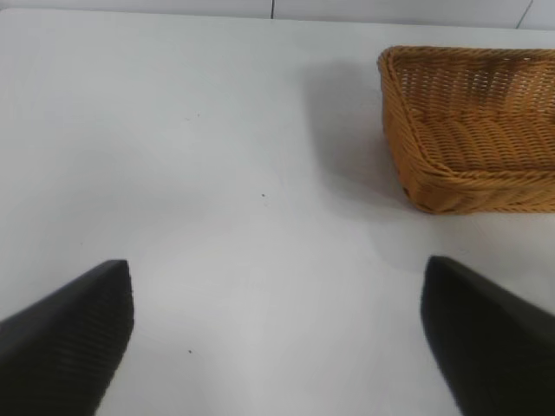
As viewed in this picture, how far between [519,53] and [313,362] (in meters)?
0.398

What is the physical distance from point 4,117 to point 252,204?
293 mm

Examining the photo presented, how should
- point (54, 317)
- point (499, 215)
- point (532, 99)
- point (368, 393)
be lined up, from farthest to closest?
point (532, 99)
point (499, 215)
point (368, 393)
point (54, 317)

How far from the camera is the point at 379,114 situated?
555 millimetres

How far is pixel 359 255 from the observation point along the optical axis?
0.425 m

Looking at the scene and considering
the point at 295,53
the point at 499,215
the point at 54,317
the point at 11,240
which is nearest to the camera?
the point at 54,317

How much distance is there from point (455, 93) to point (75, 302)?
0.518 m

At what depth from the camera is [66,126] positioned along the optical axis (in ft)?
1.620

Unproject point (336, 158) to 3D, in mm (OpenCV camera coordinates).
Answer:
(59, -43, 502)

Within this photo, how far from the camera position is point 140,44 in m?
0.598

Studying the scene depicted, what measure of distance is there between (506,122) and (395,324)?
0.307m

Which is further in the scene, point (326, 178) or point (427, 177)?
point (326, 178)

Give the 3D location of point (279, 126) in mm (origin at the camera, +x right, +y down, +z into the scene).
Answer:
(-4, -82, 525)

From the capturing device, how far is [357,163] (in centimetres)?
50.0

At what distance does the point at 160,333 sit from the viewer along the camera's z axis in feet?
1.183

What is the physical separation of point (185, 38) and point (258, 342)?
1.425 feet

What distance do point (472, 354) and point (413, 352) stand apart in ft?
0.971

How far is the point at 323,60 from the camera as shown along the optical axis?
61.5 centimetres

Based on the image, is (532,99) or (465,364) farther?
(532,99)

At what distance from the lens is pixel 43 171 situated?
453 mm

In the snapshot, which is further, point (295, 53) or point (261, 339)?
point (295, 53)

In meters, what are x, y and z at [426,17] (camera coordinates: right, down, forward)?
(0.220, -0.275, 0.692)

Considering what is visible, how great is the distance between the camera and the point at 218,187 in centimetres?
46.0
